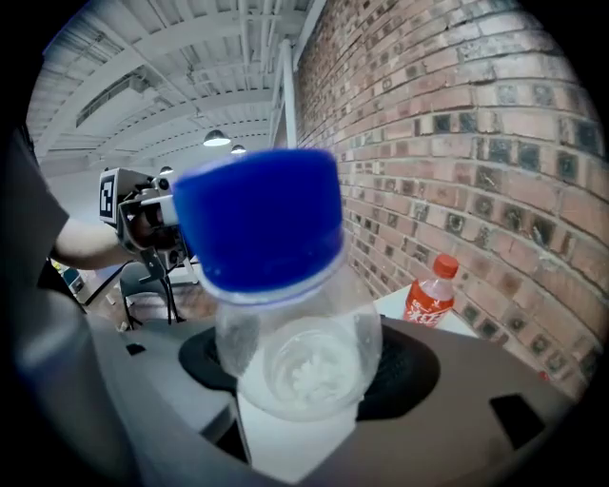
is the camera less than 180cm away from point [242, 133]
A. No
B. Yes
A
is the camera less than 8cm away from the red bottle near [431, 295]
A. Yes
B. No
B
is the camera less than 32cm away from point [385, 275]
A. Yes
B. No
B
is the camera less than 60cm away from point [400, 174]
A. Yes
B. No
A
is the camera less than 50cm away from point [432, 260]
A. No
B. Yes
B
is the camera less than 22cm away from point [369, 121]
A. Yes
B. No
B
